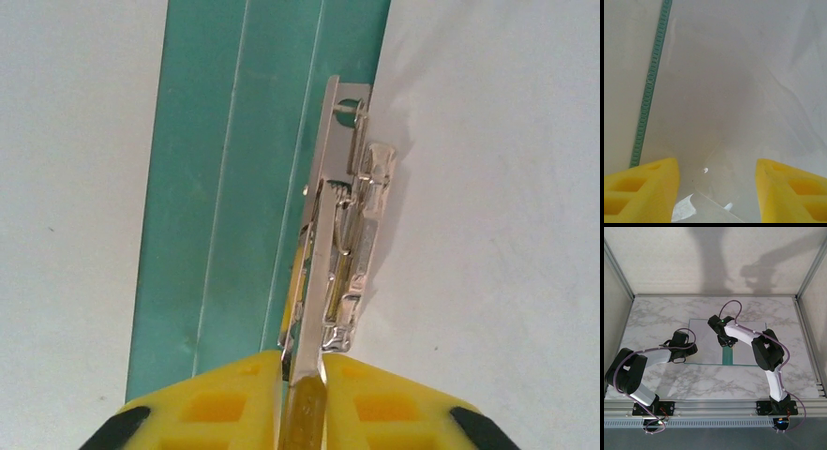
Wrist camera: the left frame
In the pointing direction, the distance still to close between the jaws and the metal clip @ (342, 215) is 3 cm.
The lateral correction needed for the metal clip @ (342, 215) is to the right.
